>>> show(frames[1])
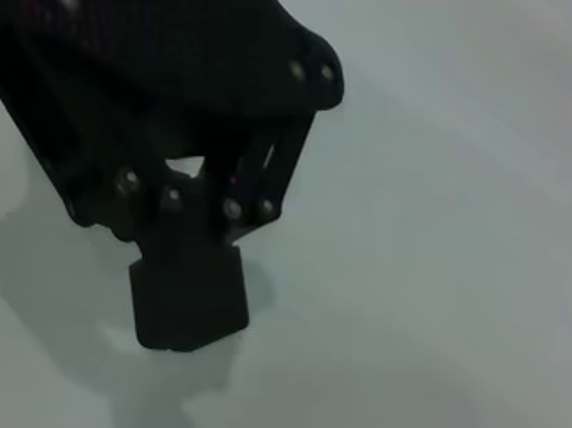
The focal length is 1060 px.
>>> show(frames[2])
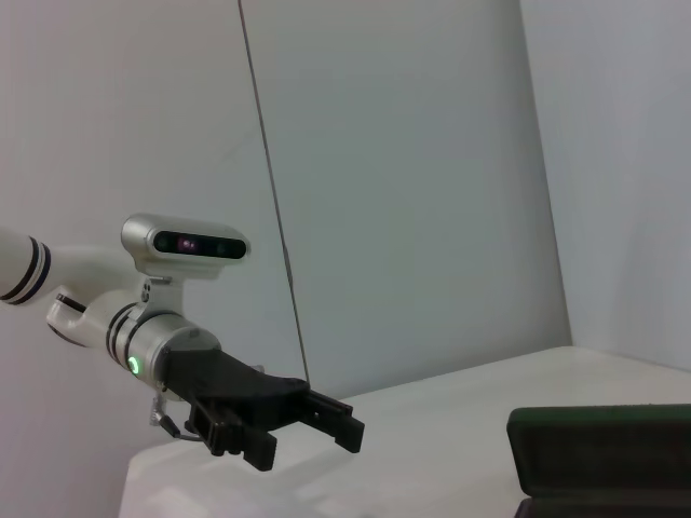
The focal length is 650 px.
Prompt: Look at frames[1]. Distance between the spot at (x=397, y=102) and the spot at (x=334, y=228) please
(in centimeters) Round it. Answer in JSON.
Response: {"estimate_cm": 11}

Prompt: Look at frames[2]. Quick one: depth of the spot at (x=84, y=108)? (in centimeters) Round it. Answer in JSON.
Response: {"estimate_cm": 73}

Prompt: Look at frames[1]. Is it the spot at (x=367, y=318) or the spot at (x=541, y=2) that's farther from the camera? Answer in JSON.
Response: {"estimate": "spot at (x=541, y=2)"}

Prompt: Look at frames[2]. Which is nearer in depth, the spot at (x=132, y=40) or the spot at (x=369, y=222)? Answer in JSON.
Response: {"estimate": "spot at (x=132, y=40)"}

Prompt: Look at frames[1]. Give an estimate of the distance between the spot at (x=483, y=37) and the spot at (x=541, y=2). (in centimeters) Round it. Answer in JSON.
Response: {"estimate_cm": 9}

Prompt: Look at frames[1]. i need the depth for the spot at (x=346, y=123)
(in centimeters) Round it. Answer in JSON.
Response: {"estimate_cm": 46}

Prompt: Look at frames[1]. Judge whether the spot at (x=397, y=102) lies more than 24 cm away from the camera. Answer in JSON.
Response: {"estimate": true}

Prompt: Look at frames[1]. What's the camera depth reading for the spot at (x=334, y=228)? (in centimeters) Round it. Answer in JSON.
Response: {"estimate_cm": 41}

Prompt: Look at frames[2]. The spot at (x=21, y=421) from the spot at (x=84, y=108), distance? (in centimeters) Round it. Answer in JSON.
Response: {"estimate_cm": 36}

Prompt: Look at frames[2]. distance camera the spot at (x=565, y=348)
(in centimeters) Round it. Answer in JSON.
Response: {"estimate_cm": 93}

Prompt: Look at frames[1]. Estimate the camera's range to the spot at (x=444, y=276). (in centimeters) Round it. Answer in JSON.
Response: {"estimate_cm": 43}

